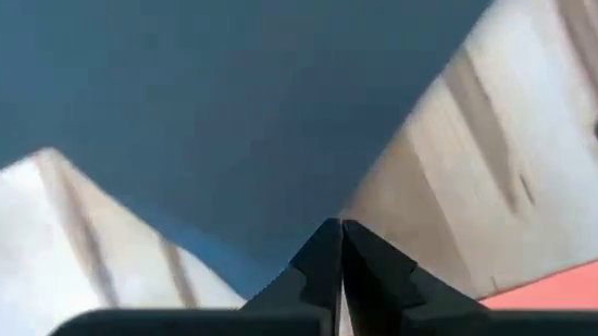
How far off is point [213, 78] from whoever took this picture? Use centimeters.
12.3 centimeters
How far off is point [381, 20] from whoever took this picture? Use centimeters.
10.9 centimeters
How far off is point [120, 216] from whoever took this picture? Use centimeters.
13.6 centimeters
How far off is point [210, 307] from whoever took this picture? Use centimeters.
13.1 centimeters
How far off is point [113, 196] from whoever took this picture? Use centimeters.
13.6 centimeters
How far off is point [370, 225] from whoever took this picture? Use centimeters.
11.4 centimeters
